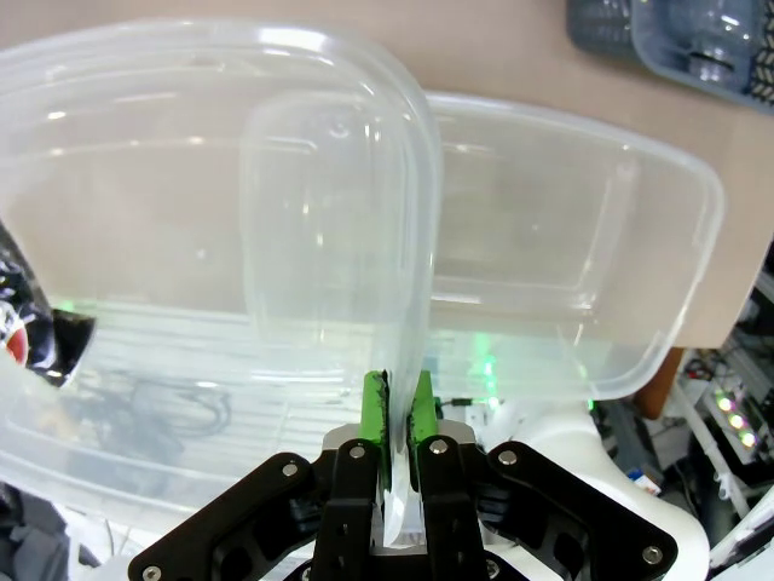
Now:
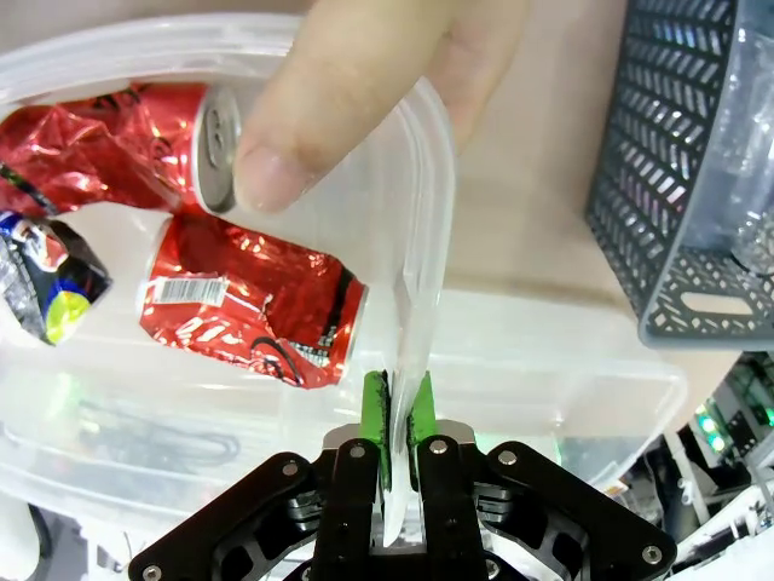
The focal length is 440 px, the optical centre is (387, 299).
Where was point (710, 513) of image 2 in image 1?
[750, 506]
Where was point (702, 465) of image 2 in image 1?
[734, 463]
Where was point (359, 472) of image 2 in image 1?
on the gripper
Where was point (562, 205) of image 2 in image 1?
[545, 22]
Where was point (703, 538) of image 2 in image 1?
[745, 532]
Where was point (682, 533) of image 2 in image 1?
[721, 530]
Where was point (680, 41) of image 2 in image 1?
out of view
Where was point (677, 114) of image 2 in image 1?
out of view
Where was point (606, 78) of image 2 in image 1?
out of view
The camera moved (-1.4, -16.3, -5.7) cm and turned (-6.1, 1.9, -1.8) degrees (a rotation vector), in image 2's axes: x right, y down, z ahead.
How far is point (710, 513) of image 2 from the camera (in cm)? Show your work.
Same point in image 1: (750, 506)
Lens distortion: too large to triangulate
Depth ≈ 117.2 cm
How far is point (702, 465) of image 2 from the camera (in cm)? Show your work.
Same point in image 1: (734, 463)
Lens distortion: too large to triangulate
Depth ≈ 154.4 cm
